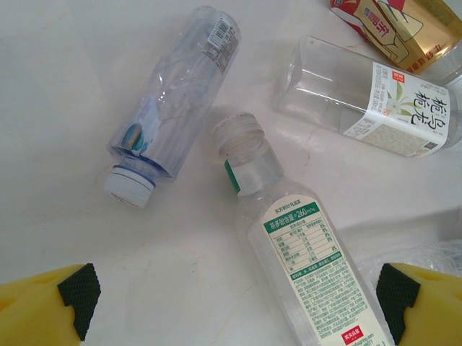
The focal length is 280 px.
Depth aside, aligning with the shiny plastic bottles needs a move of 0.047 m left and 0.032 m up.
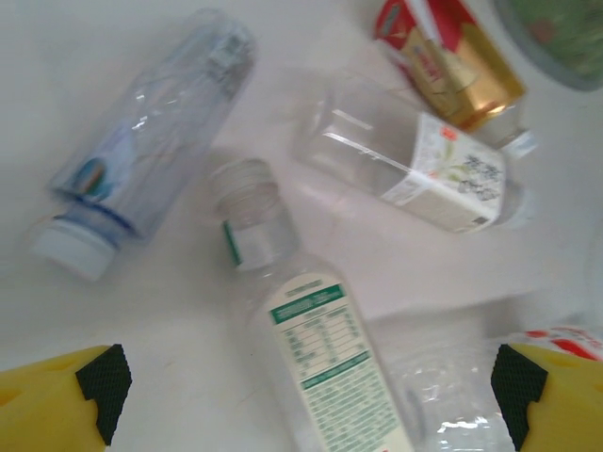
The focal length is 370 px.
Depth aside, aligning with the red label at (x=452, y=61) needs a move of 0.122 m right and 0.062 m up.
